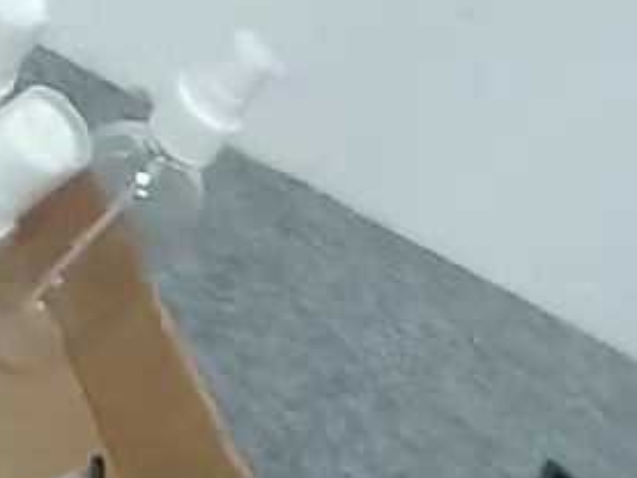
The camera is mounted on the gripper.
<question>the depth at the pale wall at <534, 81>? Use a full sentence.</question>
<answer>Looking through the camera, the pale wall at <534, 81> is about 26.5 inches away.</answer>
<question>Estimate how far pixel <456, 221> lies from the pale wall at <534, 81> in the physical scene. Use a full sentence.</question>
<answer>A string stretched from the pale wall at <534, 81> to pixel <456, 221> would measure 4.6 inches.</answer>
<question>which of pixel <346, 150> and pixel <249, 341> does the camera see from farther away
Use a full sentence.</question>
<answer>In terms of distance to the camera, between pixel <346, 150> and pixel <249, 341> the larger belongs to pixel <346, 150>.</answer>
